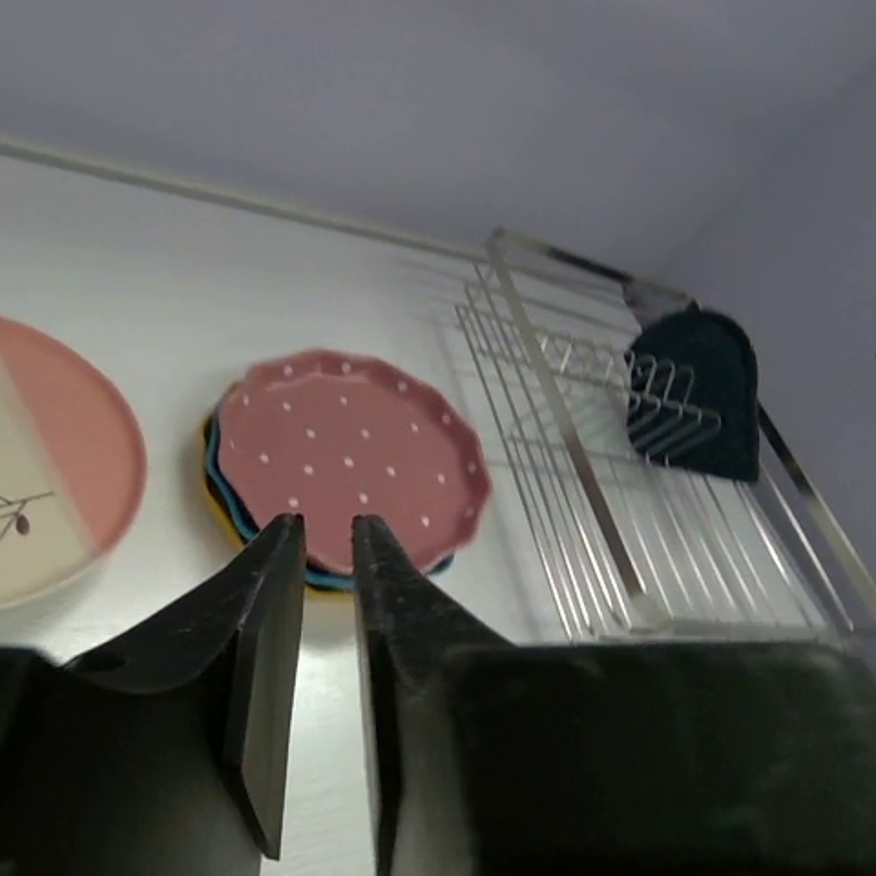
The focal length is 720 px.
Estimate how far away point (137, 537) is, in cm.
43.8
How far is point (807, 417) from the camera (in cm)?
82.9
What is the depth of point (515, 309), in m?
0.654
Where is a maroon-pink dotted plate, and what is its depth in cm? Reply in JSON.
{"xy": [333, 437], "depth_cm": 50.9}
